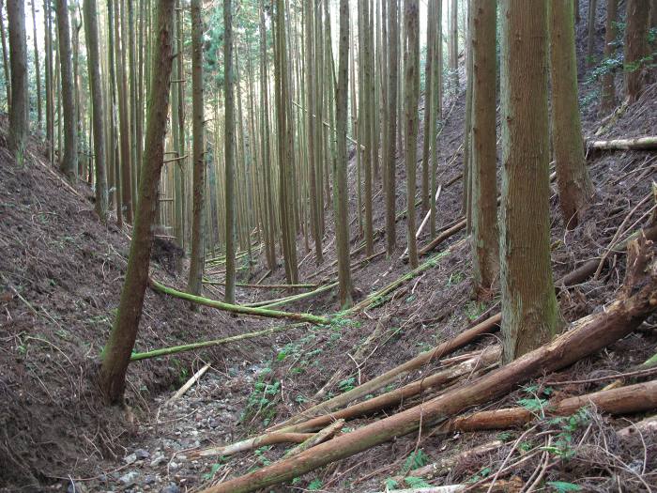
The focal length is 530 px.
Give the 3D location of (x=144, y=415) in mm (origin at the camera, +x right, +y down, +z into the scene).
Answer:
(-1870, 1713, 5410)

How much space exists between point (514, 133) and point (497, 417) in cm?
158

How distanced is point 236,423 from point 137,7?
959 centimetres

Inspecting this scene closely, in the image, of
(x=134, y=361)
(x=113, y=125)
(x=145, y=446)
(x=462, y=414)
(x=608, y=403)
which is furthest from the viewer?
(x=113, y=125)

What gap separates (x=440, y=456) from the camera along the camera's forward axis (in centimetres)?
294

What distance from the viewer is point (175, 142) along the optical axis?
44.1 ft

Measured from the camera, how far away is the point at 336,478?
3404 millimetres

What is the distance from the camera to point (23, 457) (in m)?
3.96

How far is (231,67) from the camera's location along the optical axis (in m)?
8.70

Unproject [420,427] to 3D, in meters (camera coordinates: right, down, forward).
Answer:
(0.55, 1.08, 3.18)

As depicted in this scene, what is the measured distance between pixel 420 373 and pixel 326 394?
1.23m

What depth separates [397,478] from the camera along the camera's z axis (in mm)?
2893

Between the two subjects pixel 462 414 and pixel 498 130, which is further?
pixel 498 130

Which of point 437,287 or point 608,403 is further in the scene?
point 437,287

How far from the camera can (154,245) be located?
912 centimetres

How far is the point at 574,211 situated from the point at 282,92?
6.23 m

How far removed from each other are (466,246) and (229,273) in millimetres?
3980

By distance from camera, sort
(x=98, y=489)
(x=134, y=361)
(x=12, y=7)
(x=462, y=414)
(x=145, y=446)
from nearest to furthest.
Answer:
(x=462, y=414), (x=98, y=489), (x=145, y=446), (x=134, y=361), (x=12, y=7)

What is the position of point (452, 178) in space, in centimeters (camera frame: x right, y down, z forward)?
(270, -147, 1157)

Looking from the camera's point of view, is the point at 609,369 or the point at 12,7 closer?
the point at 609,369

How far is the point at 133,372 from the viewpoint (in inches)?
231

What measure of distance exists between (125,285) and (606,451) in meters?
4.14

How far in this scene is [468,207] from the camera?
786 cm
